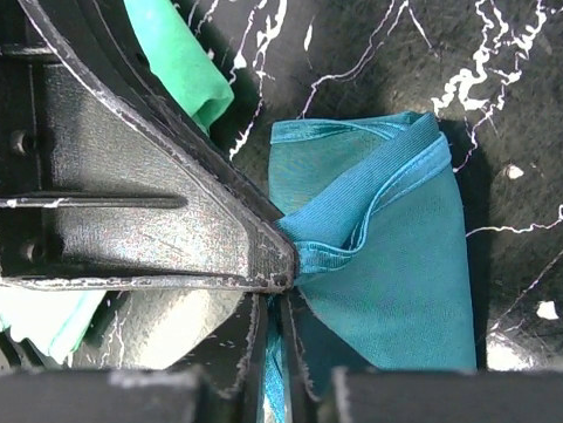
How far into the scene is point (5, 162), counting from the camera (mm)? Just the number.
118
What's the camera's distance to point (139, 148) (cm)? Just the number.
12.2
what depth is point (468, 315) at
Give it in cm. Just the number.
16.0
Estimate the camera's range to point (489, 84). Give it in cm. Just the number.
16.2
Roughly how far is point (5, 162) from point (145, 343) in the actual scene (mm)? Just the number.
195
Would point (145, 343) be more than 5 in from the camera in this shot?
yep
